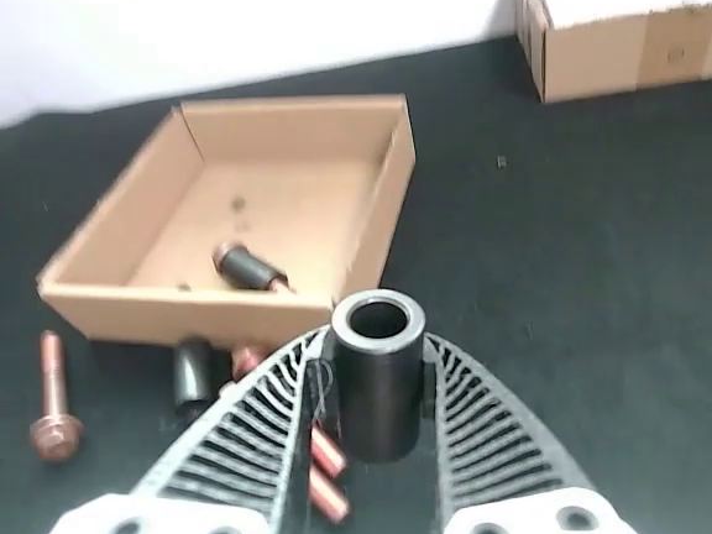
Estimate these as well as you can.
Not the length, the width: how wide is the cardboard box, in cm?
16.9 centimeters
